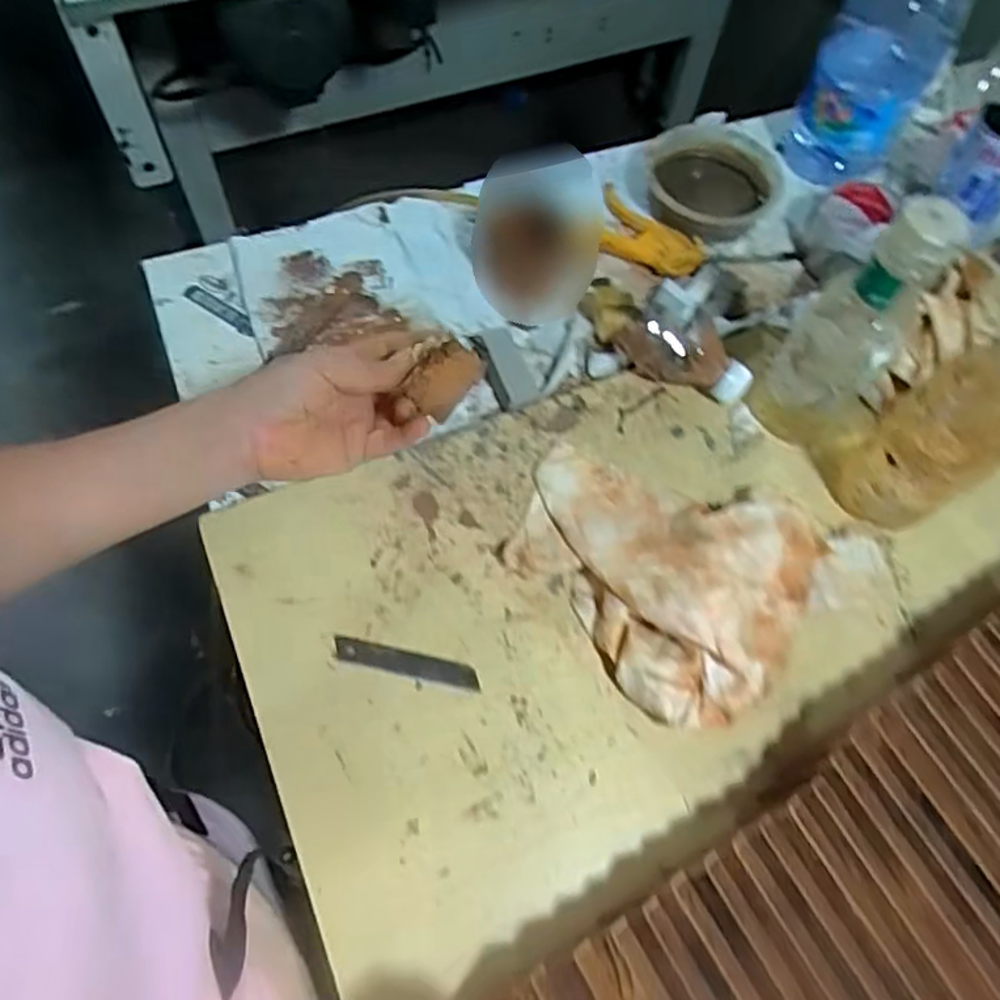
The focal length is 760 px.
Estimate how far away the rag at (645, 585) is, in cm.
50.6
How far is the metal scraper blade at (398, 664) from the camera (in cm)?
50.0
